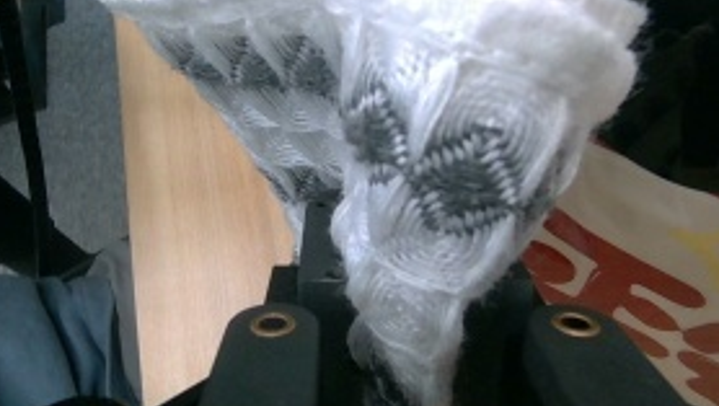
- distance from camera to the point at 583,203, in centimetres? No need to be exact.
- 13 cm
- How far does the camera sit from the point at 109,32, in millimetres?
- 1214 mm
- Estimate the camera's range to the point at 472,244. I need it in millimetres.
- 68 mm
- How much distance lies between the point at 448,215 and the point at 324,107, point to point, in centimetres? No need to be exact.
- 2 cm
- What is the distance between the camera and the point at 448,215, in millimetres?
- 66 mm
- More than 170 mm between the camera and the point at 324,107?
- no
